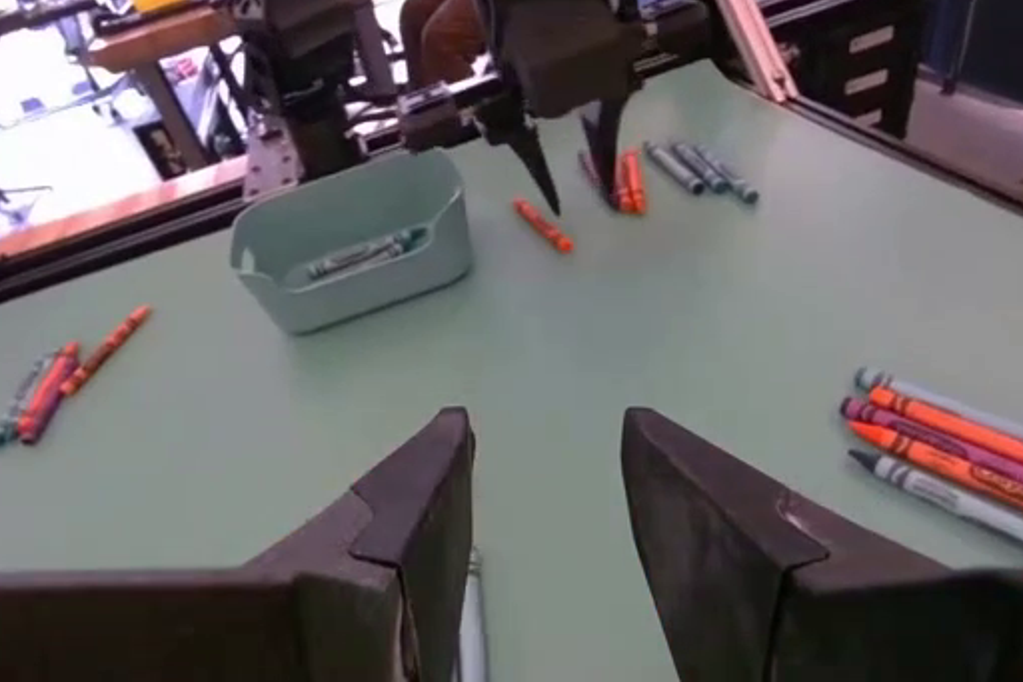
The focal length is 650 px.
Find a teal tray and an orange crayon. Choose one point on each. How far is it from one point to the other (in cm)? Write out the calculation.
Teal tray: pixel (398, 193), depth ≈ 47.1 cm
Orange crayon: pixel (976, 479), depth ≈ 24.1 cm
Offset across the image ≈ 29.3 cm
Depth offset = 47.1 - 24.1 = 23.0 cm
Straight-line distance = √(offset across the image² + depth offset²) = √(29.3² + 23.0²) = 37.2 cm
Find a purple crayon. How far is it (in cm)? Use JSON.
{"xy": [856, 411], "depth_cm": 27.6}
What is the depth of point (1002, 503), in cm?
23.9
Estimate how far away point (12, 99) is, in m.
3.133
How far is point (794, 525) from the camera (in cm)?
6.6
